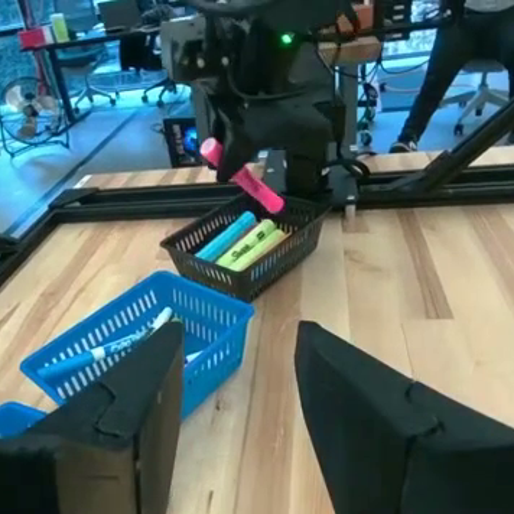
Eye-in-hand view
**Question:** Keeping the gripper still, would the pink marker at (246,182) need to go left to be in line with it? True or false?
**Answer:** True

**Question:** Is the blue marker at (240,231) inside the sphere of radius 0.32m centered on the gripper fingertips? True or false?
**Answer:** False

